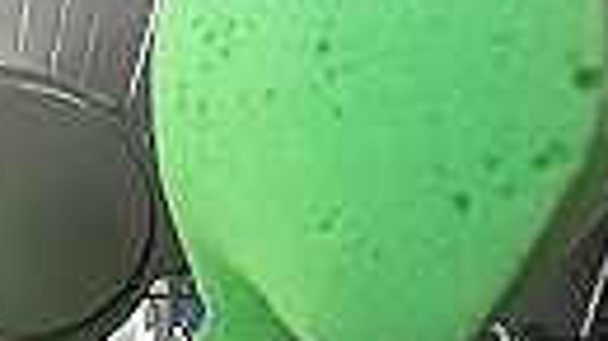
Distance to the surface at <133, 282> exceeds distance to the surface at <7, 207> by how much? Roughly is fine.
0.03 m

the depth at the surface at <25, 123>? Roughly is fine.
0.17 m

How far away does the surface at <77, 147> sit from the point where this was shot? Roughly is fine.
0.18 m

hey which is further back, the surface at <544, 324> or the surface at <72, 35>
The surface at <72, 35>

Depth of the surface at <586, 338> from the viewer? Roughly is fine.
0.41 m

